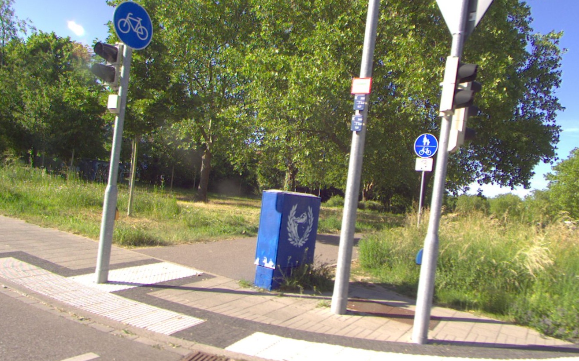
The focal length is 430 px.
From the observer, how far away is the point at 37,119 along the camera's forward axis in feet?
92.3

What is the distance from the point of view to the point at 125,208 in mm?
13450

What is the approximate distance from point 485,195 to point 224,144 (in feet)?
47.4

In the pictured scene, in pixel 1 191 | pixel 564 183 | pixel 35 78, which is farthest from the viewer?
pixel 564 183

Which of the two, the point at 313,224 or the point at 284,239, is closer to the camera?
the point at 284,239

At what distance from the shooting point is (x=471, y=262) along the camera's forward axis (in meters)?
7.47

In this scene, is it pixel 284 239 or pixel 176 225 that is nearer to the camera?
pixel 284 239

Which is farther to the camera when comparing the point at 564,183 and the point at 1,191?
the point at 564,183

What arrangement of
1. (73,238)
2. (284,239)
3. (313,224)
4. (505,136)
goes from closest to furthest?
(284,239) < (313,224) < (73,238) < (505,136)

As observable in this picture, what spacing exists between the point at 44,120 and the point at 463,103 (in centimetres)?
2451

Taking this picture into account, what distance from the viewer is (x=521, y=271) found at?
706 centimetres

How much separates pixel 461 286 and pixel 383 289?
4.49 feet

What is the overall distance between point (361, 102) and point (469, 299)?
3.48m

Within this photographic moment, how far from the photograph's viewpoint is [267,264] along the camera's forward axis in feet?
20.7

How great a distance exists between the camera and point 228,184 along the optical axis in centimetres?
5169

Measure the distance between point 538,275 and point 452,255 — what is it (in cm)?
151

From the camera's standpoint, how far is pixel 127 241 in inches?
335

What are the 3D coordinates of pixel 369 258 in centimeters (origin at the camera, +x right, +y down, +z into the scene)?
(163, 155, 889)

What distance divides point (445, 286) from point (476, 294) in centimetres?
48

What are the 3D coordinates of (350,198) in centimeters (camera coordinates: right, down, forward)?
(77, 22, 559)

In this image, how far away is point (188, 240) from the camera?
9542 millimetres

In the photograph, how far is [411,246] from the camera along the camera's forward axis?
28.4ft

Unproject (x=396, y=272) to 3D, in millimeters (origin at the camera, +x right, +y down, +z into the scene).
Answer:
(2012, 1683, 8197)
